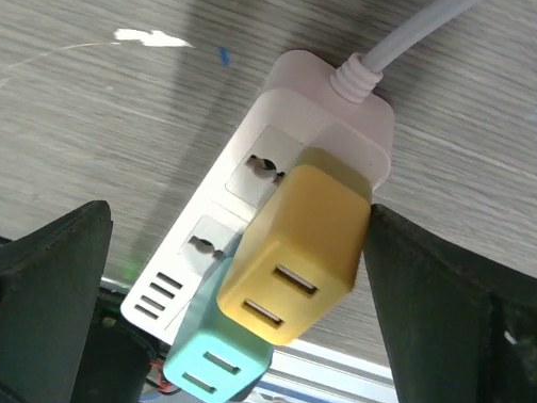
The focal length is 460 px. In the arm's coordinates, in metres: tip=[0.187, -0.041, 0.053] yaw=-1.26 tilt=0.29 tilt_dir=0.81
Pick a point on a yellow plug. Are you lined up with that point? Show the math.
Yellow plug: at (289, 279)
Going straight down, the gripper lands at: (232, 210)
Gap right in the picture ≈ 0.020 m
Gap up in the picture ≈ 0.003 m
Picture right, in the arm's axes = (cos(yaw), sin(yaw)) = (cos(-1.26), sin(-1.26)) = (0.306, -0.952)
Picture up, in the arm's axes = (-sin(yaw), cos(yaw)) = (0.952, 0.306)
Move = gap right * picture right + gap up * picture up = 0.020 * (0.306, -0.952) + 0.003 * (0.952, 0.306) = (0.009, -0.018) m
New position = tip + move = (0.187, -0.041) + (0.009, -0.018) = (0.196, -0.059) m
Length of the move = sqrt(0.009^2 + (-0.018)^2) = 0.02012 m
Lined up (within 0.02 m)? 0.02012 >= 0.02, so no
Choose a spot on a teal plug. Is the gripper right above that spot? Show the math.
Teal plug: at (220, 356)
Going straight down, the gripper lands at: (232, 210)
Gap right in the picture ≈ 0.000 m
Gap up in the picture ≈ -0.038 m
Picture right, in the arm's axes = (cos(yaw), sin(yaw)) = (cos(-1.26), sin(-1.26)) = (0.306, -0.952)
Picture up, in the arm's axes = (-sin(yaw), cos(yaw)) = (0.952, 0.306)
Move = gap right * picture right + gap up * picture up = 0.000 * (0.306, -0.952) + (-0.038) * (0.952, 0.306) = (-0.036, -0.012) m
New position = tip + move = (0.187, -0.041) + (-0.036, -0.012) = (0.151, -0.053) m
Length of the move = sqrt((-0.036)^2 + (-0.012)^2) = 0.038 m
Lined up (within 0.02 m)? 0.038 >= 0.02, so no
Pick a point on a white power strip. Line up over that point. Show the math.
White power strip: at (298, 117)
Going straight down, the gripper lands at: (232, 210)
Gap right in the picture ≈ 0.019 m
Gap up in the picture ≈ 0.029 m
Picture right, in the arm's axes = (cos(yaw), sin(yaw)) = (cos(-1.26), sin(-1.26)) = (0.306, -0.952)
Picture up, in the arm's axes = (-sin(yaw), cos(yaw)) = (0.952, 0.306)
Move = gap right * picture right + gap up * picture up = 0.019 * (0.306, -0.952) + 0.029 * (0.952, 0.306) = (0.033, -0.009) m
New position = tip + move = (0.187, -0.041) + (0.033, -0.009) = (0.220, -0.050) m
Length of the move = sqrt(0.033^2 + (-0.009)^2) = 0.034 m
Lined up already (within 0.02 m)? 0.034 >= 0.02, so no
